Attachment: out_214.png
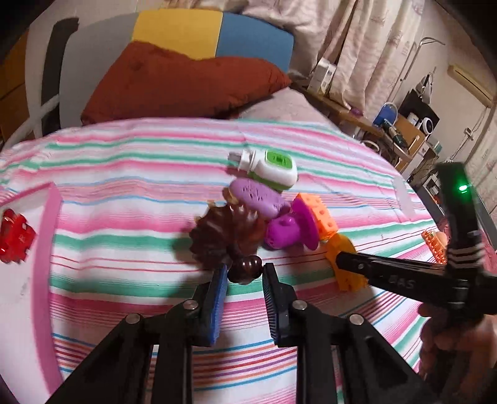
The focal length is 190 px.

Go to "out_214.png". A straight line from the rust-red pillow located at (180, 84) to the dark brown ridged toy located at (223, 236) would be 398 mm long.
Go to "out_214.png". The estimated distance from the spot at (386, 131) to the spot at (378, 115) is 163 mm.
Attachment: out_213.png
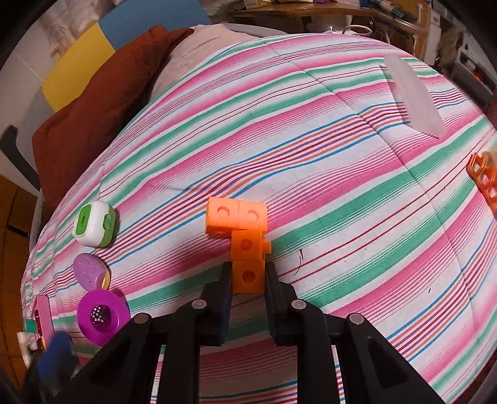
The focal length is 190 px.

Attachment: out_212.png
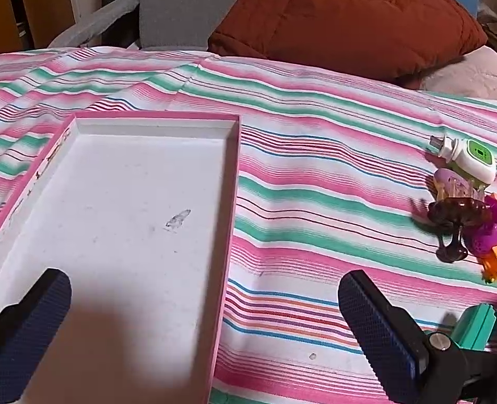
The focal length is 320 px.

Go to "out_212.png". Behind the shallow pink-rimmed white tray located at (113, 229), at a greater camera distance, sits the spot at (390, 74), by 267 mm.
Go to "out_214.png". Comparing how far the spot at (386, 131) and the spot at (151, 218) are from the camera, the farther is the spot at (386, 131).
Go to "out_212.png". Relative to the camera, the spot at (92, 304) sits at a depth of 199 mm.
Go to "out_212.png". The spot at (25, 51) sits 517 mm from the camera.
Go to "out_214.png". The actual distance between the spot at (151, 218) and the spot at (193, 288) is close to 82 mm.
